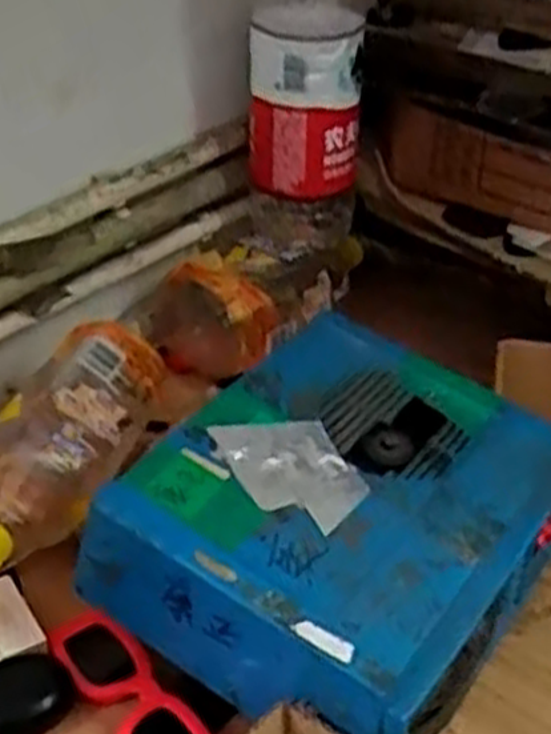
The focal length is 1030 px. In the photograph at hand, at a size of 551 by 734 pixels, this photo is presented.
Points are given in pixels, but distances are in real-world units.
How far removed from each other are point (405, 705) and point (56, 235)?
1.425ft

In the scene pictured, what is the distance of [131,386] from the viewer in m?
0.684

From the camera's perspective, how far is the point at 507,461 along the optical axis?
57.7cm

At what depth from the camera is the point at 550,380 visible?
2.464ft

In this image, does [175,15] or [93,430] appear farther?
[175,15]

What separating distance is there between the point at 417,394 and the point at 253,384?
0.100 meters

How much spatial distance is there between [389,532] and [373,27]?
18.83 inches

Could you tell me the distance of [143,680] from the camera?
0.575 m

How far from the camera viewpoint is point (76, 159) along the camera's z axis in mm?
803

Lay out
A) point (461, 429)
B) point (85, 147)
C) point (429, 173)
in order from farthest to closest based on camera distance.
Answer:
point (429, 173) → point (85, 147) → point (461, 429)

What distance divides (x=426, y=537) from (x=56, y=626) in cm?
22.8

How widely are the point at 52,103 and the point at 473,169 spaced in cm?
34.8

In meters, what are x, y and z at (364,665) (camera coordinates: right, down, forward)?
(0.041, 0.137, 0.465)

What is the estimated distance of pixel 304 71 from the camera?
774mm

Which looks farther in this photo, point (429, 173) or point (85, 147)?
point (429, 173)

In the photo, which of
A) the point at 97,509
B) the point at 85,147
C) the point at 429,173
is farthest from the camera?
the point at 429,173

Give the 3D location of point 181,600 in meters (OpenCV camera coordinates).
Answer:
(-0.047, 0.117, 0.515)

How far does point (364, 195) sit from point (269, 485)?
41.3 cm

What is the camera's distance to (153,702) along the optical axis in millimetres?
556

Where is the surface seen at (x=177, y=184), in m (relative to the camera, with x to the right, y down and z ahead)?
(-0.079, -0.147, 0.847)

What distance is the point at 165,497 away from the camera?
538mm

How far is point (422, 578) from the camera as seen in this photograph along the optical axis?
0.508 metres
